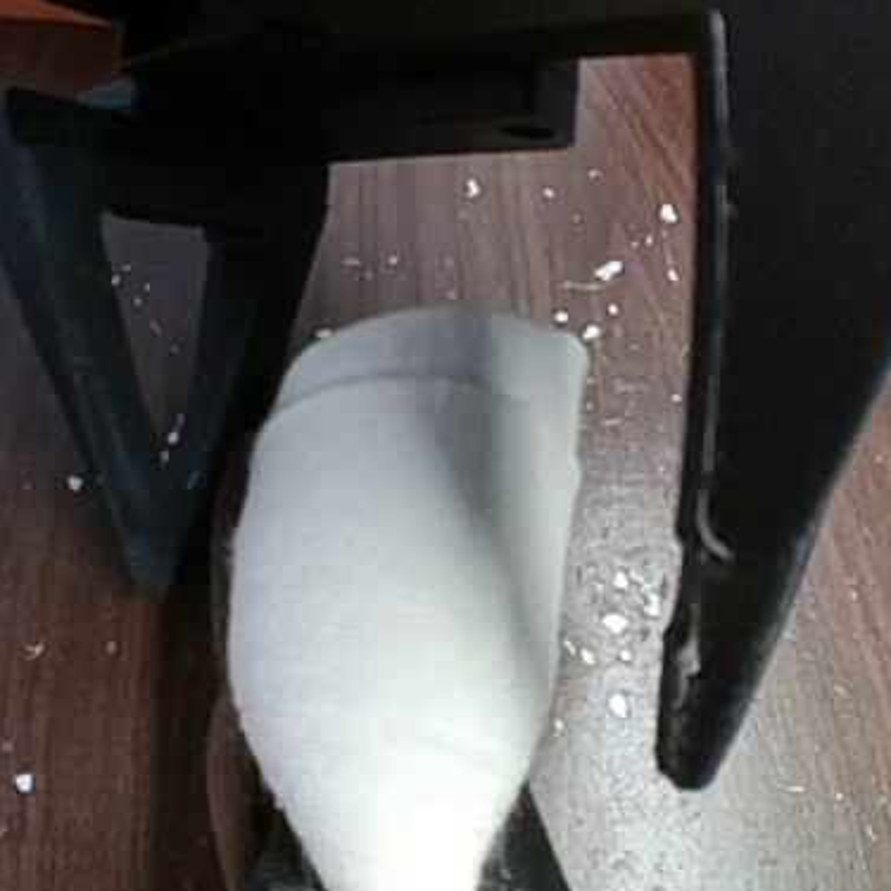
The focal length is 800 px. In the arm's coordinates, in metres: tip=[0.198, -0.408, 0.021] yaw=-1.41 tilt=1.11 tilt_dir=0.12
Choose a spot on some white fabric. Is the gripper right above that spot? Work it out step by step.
White fabric: at (402, 540)
Where the gripper would land: (406, 806)
Error right in the picture ≈ -0.002 m
Error up in the picture ≈ 0.024 m
Picture right, in the arm's axes = (cos(yaw), sin(yaw)) = (cos(-1.41), sin(-1.41)) = (0.160, -0.987)
Picture up, in the arm's axes = (-sin(yaw), cos(yaw)) = (0.987, 0.160)
Move = error right × picture right + error up × picture up = -0.002 × (0.160, -0.987) + 0.024 × (0.987, 0.160) = (0.023, 0.006) m
Target = tip + move = (0.198, -0.408) + (0.023, 0.006) = (0.221, -0.402) m
Length of the move = √(0.023² + 0.006²) = 0.024 m
Lined up (within 0.02 m)? 0.024 ≥ 0.02, so no
